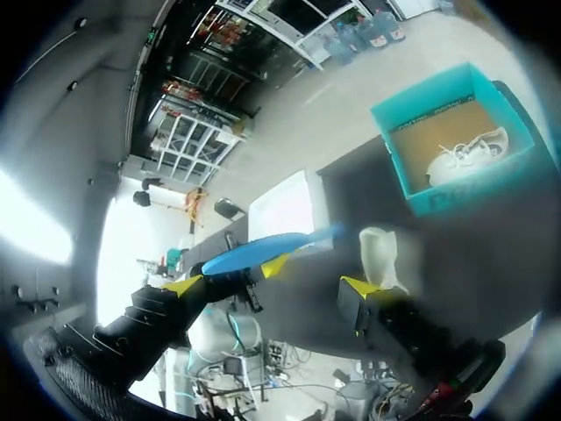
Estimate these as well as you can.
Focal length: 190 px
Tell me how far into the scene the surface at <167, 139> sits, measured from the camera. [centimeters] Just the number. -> 342.9
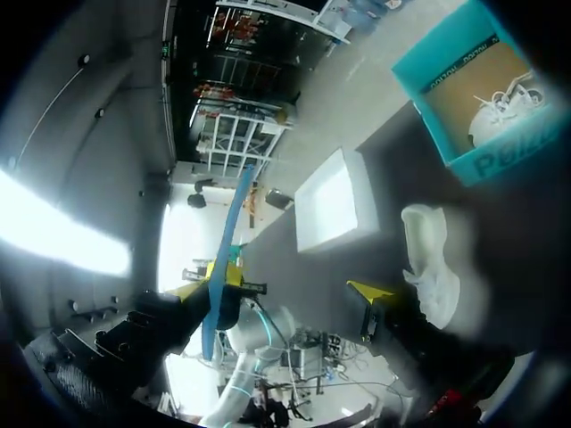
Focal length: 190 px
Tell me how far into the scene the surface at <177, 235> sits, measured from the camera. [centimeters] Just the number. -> 425.8
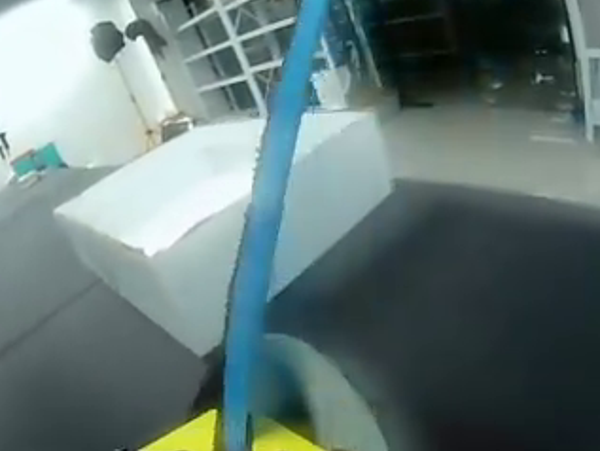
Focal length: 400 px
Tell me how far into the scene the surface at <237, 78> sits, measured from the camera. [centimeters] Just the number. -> 429.8
